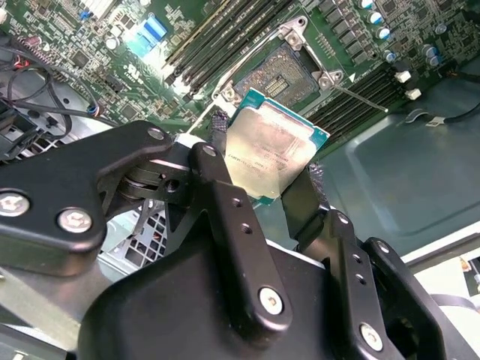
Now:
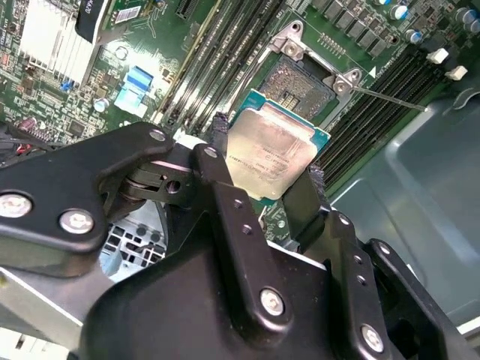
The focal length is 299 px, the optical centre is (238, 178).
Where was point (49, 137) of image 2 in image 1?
[50, 61]
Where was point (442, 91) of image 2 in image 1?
[399, 107]
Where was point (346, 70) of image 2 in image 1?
[332, 69]
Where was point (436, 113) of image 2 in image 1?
[391, 124]
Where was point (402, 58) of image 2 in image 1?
[376, 71]
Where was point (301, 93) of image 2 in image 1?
[291, 79]
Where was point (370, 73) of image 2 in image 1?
[349, 77]
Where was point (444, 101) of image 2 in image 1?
[399, 115]
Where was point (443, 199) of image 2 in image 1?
[382, 187]
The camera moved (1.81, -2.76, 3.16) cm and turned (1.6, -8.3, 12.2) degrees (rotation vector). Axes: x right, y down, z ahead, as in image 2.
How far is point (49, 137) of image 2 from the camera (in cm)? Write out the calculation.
Same point in image 1: (50, 61)
Lens distortion: small
Corrected for the turn = (50, 61) rotated by (-1.6, 8.3, -12.2) degrees = (90, 113)
Disparity in x = 90 - 49 = 41 px
Pixels from centre = 90 - 238 = -148 px
Depth = (focal length · move right - pixels from centre · move ahead) / disparity = (299 · 1.81 - (-148) · 3.16) / 41 = (541.19 - (-467.68)) / 41 = 1008.87 / 41 = 24.6 cm
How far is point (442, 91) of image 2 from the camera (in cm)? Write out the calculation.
Same point in image 1: (399, 107)
Lens distortion: small
Corrected for the turn = (399, 107) rotated by (-1.6, 8.3, -12.2) degrees = (438, 70)
Disparity in y = 70 - 91 = -21 px
Pixels from centre = 70 - 178 = -108 px
Depth = (focal length · move down - pixels from centre · move ahead) / disparity = (299 · (-2.76) - (-108) · 3.16) / (-21) = (-825.24 - (-341.28)) / (-21) = -483.96 / (-21) = 23.0 cm
